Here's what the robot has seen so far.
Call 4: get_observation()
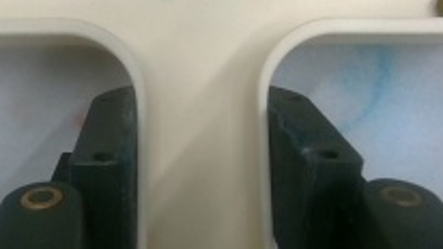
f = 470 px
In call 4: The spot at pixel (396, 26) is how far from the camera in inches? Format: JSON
{"value_in": 3.7}
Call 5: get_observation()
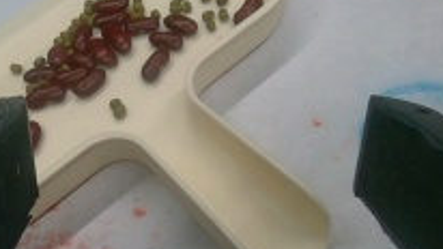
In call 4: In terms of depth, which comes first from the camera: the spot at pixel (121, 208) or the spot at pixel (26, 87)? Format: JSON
{"value": "spot at pixel (121, 208)"}
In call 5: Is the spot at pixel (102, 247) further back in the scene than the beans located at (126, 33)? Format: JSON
{"value": false}
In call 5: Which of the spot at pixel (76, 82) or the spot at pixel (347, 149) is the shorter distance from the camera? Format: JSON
{"value": "spot at pixel (347, 149)"}
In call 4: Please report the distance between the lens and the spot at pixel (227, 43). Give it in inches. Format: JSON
{"value_in": 4.1}
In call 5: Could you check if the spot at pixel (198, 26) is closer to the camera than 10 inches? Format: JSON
{"value": true}
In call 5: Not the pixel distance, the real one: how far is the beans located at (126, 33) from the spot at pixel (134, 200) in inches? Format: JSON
{"value_in": 3.1}
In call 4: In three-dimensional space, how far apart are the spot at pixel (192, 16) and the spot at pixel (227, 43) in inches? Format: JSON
{"value_in": 0.4}
